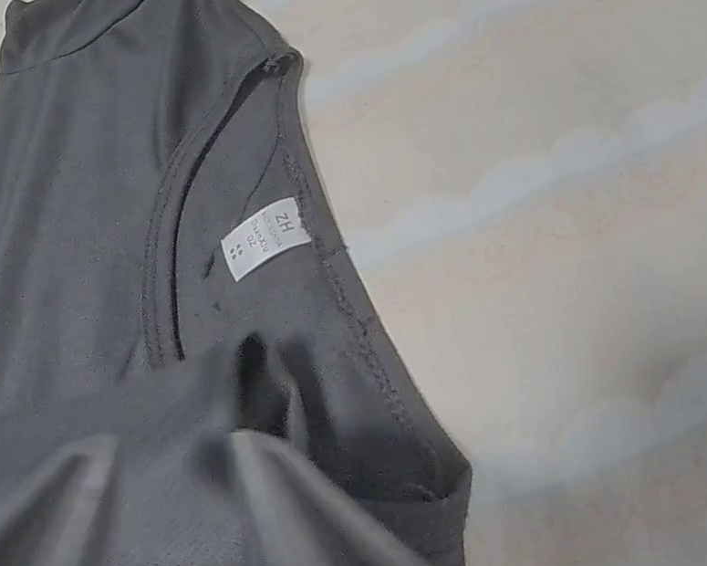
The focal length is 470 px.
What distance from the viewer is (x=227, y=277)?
0.16 m

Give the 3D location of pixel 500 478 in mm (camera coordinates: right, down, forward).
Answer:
(40, 50, 127)

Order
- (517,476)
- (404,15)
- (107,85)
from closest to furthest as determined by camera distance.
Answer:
(517,476) < (404,15) < (107,85)

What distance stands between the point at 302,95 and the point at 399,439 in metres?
0.14

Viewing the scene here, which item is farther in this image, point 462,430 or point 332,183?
point 332,183

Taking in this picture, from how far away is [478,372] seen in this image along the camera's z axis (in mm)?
140

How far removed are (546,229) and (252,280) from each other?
0.10 metres

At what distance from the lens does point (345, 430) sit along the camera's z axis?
0.455 feet

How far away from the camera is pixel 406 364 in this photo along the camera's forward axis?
0.477ft

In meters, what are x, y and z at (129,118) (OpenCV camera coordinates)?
(-0.108, -0.082, 0.208)

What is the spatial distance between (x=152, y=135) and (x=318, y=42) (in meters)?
0.09

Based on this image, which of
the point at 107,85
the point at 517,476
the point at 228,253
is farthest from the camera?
the point at 107,85

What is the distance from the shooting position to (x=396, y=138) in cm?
17.6

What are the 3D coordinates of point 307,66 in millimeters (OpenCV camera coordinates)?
(-16, -96, 201)

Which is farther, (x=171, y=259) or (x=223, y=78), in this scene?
(x=223, y=78)

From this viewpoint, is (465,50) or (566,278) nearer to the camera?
(566,278)

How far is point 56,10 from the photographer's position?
0.916 ft

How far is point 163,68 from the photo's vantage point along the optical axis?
20.8 cm

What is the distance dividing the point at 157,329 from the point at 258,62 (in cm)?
12.4

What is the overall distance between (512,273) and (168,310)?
0.371 feet

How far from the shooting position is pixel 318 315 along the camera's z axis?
0.503ft

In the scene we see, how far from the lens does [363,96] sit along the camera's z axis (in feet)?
0.61

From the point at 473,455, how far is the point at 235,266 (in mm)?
96
